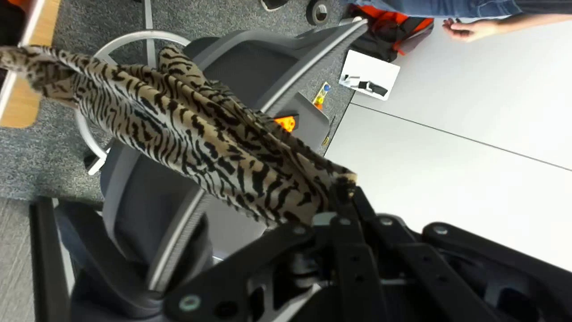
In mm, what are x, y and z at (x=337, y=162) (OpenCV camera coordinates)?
(337, -4, 2200)

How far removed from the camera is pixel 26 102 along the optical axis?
56.8cm

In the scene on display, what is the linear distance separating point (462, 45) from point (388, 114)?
0.514 meters

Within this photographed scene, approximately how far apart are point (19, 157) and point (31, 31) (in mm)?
843

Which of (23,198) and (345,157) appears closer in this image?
(23,198)

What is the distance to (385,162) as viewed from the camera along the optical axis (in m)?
1.897

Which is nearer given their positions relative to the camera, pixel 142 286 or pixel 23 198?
pixel 142 286

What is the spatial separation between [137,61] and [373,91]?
135.0 centimetres

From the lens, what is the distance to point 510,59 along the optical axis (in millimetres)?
1515

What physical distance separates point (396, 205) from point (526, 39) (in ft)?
3.190

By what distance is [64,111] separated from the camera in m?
1.109

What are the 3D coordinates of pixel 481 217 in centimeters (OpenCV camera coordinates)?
(85.9, 23.9, 144.6)

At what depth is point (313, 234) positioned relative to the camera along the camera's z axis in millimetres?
124

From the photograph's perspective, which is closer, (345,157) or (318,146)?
(318,146)

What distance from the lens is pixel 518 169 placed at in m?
1.388

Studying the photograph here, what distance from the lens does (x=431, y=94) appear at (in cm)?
178.0

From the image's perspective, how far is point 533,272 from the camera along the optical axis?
97 millimetres
